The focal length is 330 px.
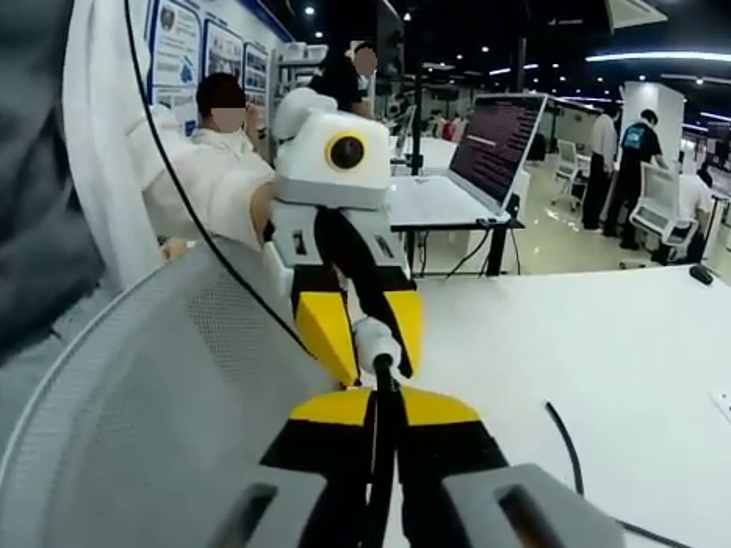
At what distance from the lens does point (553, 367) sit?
0.419m

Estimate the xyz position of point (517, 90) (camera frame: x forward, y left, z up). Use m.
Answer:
(0.578, -0.326, 0.395)

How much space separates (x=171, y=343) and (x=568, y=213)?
4532mm

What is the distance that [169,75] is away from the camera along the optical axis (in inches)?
58.82

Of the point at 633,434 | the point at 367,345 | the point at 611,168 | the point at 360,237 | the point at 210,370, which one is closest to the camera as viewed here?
the point at 367,345

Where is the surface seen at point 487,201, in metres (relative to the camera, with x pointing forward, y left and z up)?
(0.602, -0.238, 0.140)

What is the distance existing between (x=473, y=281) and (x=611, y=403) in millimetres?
380

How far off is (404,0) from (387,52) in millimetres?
565

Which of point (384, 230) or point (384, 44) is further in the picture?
point (384, 44)

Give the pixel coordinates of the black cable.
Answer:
(384, 421)

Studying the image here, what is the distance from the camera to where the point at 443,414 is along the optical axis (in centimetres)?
9.0

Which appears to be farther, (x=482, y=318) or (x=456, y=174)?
(x=456, y=174)

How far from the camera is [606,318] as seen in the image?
51.1 centimetres

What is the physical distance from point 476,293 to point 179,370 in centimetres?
53.5

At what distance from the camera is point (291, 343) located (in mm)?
358

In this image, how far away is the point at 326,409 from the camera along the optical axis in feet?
0.309

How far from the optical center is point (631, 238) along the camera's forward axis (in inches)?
103.50

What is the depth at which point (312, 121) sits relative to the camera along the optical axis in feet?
0.592
